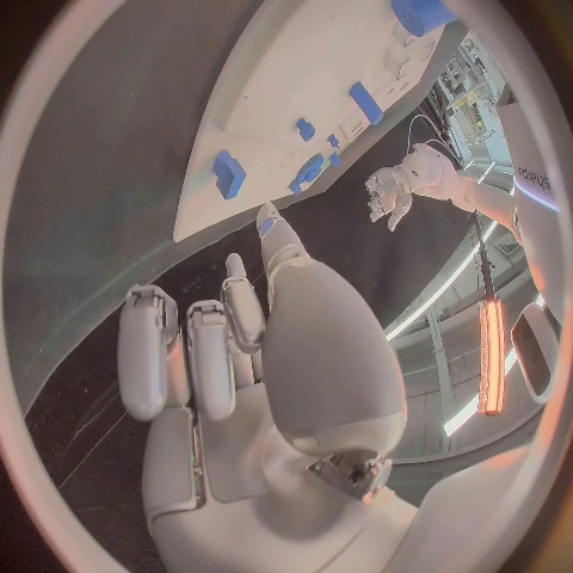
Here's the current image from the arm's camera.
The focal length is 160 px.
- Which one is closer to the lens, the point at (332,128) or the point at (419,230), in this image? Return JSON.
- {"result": "point at (332,128)"}
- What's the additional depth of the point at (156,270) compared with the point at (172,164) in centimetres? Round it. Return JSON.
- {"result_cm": 8}
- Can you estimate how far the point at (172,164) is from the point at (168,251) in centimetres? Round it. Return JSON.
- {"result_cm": 11}
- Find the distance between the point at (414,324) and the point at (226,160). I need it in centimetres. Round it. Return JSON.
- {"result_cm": 357}
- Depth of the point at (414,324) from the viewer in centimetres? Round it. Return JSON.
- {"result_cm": 245}
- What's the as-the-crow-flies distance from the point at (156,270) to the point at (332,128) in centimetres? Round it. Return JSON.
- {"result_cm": 29}
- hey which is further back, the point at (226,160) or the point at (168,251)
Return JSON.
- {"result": "point at (168,251)"}
